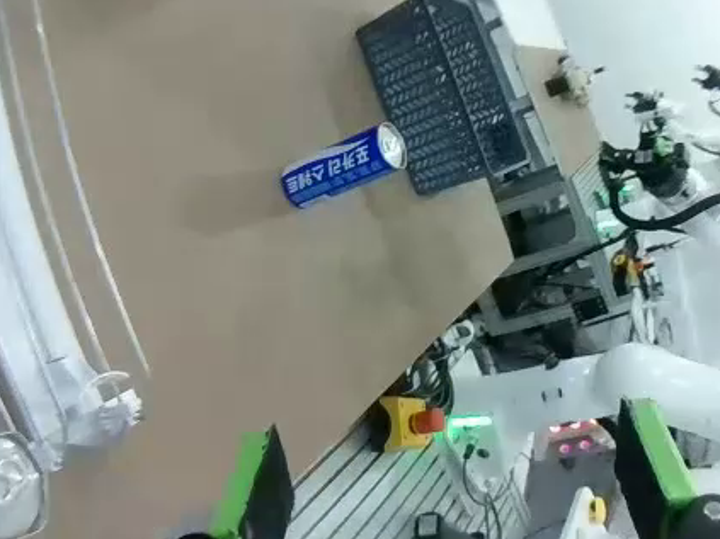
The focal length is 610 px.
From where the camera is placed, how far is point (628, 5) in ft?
12.96

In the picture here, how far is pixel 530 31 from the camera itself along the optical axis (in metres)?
2.72

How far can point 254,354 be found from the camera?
574 mm

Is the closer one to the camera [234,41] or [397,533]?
[234,41]

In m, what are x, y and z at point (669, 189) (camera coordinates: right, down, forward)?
(0.522, -0.136, 0.943)

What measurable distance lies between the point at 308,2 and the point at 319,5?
0.03m

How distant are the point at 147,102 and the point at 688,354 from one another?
9.285 ft

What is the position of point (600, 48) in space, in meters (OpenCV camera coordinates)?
(1.771, -1.674, 4.165)

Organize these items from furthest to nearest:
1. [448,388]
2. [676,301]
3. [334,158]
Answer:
[676,301] → [448,388] → [334,158]

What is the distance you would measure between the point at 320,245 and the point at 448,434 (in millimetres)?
503

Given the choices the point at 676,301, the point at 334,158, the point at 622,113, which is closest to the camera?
the point at 334,158

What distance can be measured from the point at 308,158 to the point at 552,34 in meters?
2.94

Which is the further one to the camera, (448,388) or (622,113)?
(622,113)

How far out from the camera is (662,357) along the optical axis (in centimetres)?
86.4

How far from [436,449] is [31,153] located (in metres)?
0.82

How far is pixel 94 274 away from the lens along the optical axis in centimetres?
45.3

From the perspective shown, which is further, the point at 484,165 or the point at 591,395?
the point at 591,395

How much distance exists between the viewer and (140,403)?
0.46 m

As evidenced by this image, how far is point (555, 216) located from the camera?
294.0 cm

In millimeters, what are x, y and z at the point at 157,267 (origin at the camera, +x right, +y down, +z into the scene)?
(-173, -1, 505)

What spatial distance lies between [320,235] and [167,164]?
0.22 m

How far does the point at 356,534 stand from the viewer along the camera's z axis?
81.1 cm

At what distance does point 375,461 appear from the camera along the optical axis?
0.90 meters
